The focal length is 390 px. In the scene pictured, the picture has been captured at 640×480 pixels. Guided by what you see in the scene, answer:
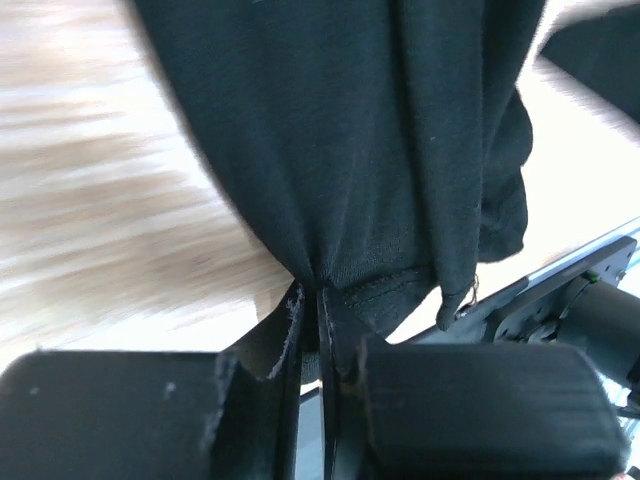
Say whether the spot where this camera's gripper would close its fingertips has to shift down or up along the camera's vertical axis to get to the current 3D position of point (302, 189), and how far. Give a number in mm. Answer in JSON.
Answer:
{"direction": "up", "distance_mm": 36}

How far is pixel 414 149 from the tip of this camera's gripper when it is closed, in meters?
0.07

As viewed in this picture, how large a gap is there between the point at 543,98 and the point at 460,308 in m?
0.12

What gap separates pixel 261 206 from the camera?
0.409ft

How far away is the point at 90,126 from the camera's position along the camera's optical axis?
9.1 cm

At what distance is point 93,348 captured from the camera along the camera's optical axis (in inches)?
4.56

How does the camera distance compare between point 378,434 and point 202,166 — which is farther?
point 202,166

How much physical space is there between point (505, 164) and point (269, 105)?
0.420ft

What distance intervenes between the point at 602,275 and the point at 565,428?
369 millimetres

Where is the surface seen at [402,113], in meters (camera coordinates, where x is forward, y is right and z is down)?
(0.145, 0.030, -0.048)

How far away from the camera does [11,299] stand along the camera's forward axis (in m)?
0.10

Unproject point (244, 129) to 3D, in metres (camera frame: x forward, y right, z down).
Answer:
(0.112, -0.022, -0.032)

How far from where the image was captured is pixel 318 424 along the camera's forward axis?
0.19 metres

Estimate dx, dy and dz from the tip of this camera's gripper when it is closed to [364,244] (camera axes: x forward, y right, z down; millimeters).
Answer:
(8, 21, -17)

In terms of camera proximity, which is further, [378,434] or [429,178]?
[429,178]

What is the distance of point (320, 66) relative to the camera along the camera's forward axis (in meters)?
0.12

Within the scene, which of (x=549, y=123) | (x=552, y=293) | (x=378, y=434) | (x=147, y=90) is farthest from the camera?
(x=552, y=293)

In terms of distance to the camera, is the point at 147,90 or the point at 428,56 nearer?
the point at 147,90

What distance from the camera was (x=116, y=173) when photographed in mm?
99

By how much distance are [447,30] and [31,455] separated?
156 millimetres

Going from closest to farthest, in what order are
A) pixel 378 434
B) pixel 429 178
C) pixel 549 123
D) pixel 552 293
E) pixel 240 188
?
pixel 378 434
pixel 240 188
pixel 429 178
pixel 549 123
pixel 552 293

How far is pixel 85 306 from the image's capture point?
108 mm

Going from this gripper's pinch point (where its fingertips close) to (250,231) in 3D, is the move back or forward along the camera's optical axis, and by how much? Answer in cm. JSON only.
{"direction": "back", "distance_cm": 2.0}

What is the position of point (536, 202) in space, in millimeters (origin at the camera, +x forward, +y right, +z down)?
(230, 127, -23)

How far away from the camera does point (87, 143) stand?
92mm

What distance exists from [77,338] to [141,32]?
0.08 m
